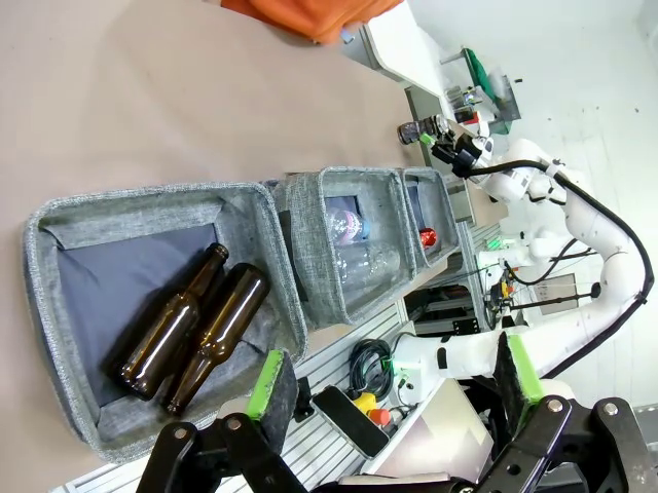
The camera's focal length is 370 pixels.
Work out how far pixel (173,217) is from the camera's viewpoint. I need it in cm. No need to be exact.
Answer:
Pixel (173,217) appears at a camera distance of 40 cm.
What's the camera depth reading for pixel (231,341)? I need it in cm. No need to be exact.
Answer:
Pixel (231,341) is at a depth of 40 cm.
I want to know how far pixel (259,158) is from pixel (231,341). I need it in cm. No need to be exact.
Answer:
The distance of pixel (259,158) from pixel (231,341) is about 28 cm.
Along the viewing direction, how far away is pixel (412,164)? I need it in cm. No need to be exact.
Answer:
From the lens, pixel (412,164) is about 104 cm away.
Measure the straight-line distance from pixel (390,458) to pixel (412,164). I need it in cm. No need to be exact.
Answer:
The actual distance between pixel (390,458) and pixel (412,164) is close to 80 cm.
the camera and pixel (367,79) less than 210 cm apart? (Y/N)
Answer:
Y.
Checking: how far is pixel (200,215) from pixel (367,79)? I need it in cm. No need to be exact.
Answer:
Measured in 3D, the distance from pixel (200,215) to pixel (367,79) is 68 cm.
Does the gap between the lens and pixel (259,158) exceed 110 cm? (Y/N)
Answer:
N.
